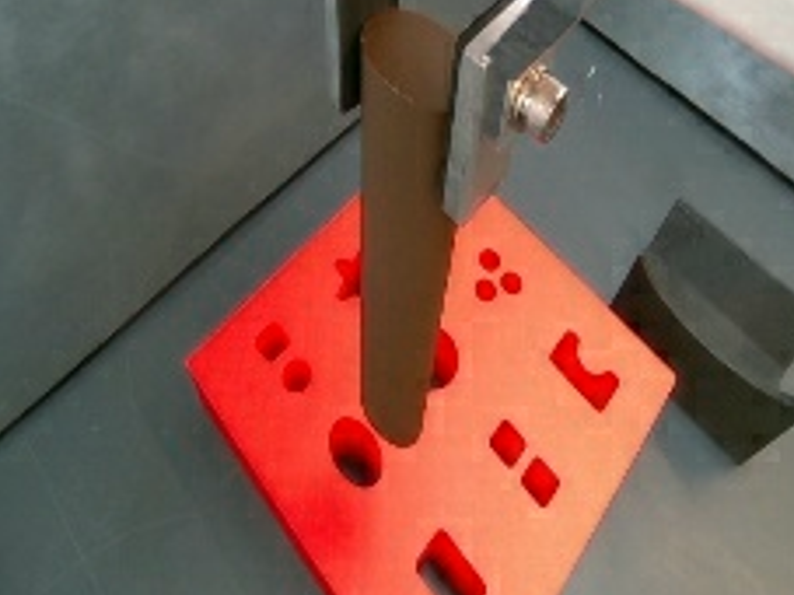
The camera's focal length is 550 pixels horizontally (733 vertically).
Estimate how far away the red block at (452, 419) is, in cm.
32.6
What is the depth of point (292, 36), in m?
0.472
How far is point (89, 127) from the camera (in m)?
0.388
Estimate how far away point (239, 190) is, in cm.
45.2
